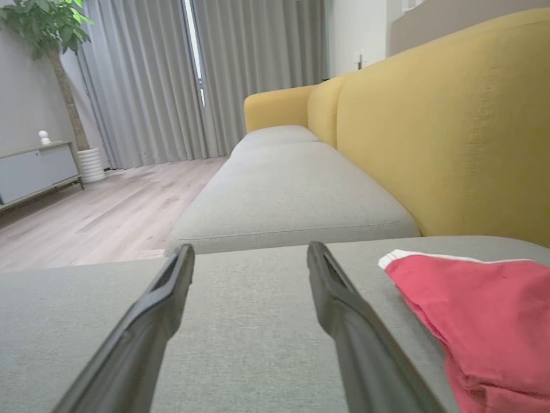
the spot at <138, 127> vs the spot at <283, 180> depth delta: 274.5 centimeters
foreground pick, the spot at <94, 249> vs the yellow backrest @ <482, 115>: the yellow backrest @ <482, 115>
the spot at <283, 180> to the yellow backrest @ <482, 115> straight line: 45.4 centimeters
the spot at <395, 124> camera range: 77.8 centimeters
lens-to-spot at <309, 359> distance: 22.7 centimeters
